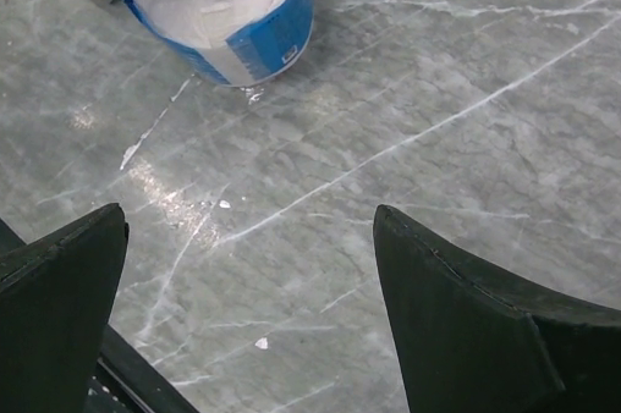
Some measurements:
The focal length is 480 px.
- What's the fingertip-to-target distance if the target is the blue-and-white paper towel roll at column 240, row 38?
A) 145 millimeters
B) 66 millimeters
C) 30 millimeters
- A
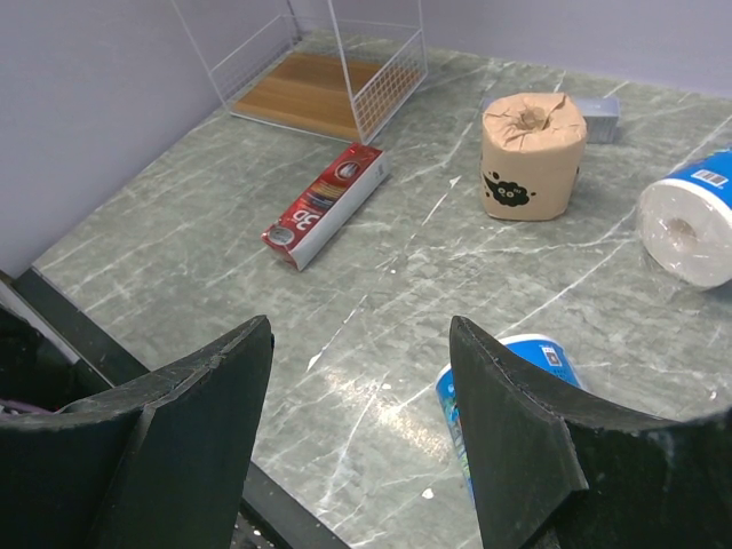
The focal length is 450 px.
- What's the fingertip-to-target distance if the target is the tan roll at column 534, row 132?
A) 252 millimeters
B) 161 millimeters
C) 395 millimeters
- C
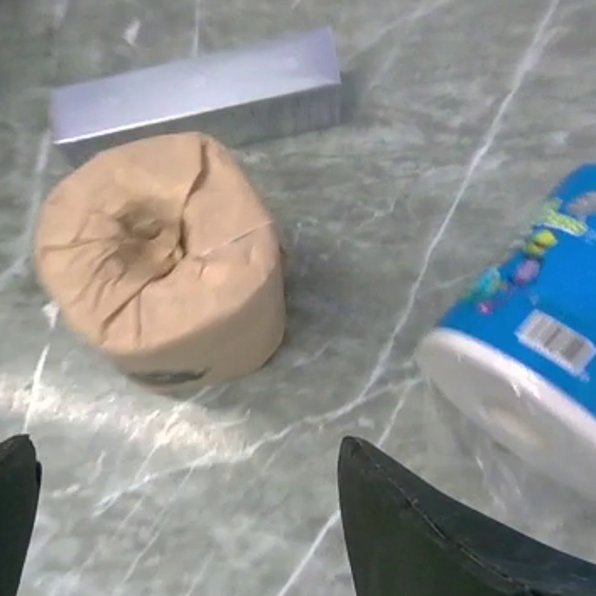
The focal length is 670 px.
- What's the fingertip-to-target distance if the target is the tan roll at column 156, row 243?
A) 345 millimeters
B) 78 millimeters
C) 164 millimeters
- C
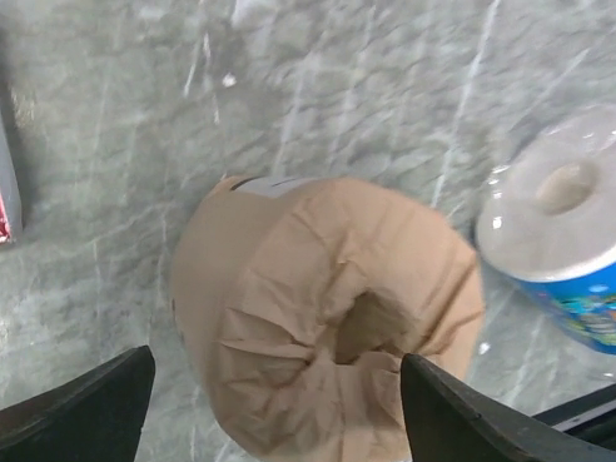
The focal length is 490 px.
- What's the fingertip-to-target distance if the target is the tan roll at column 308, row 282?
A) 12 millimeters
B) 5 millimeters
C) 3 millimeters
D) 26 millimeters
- D
